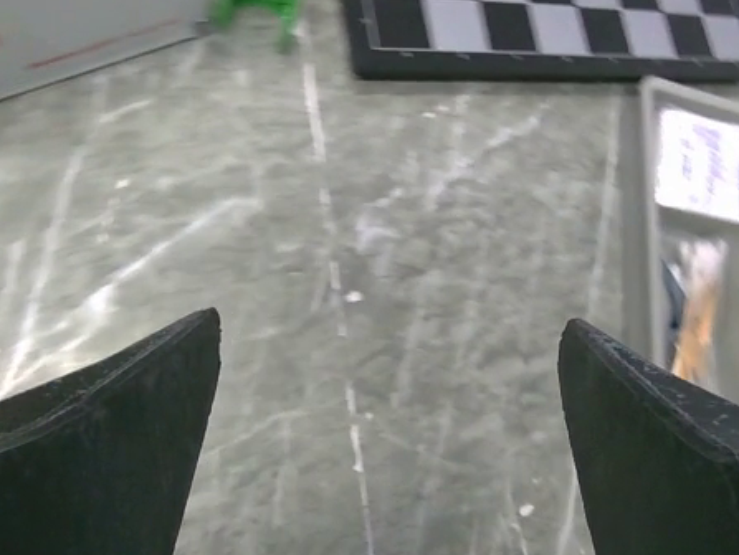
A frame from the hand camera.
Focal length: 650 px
> Compute the norm of the vector from point x=667, y=113 to point x=619, y=524. I need it in millimeters. A rough figure will do.
Best guess: 348 mm.
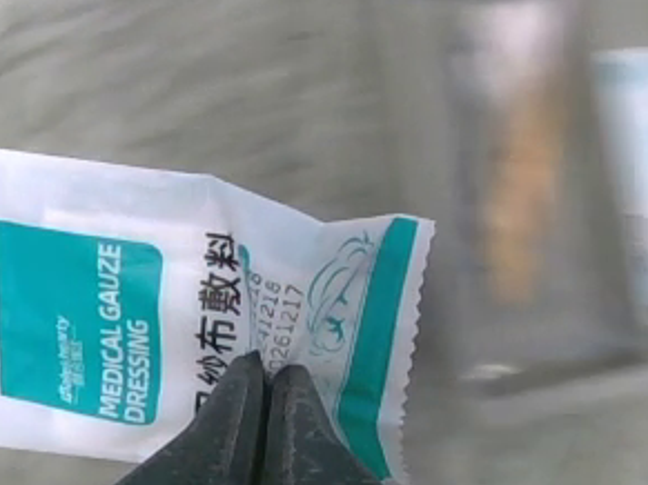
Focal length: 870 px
> Compute the norm of the vector from point x=433, y=16 to point x=38, y=272. I need it in millimeters. A rough figure will do.
Best guess: 200 mm.
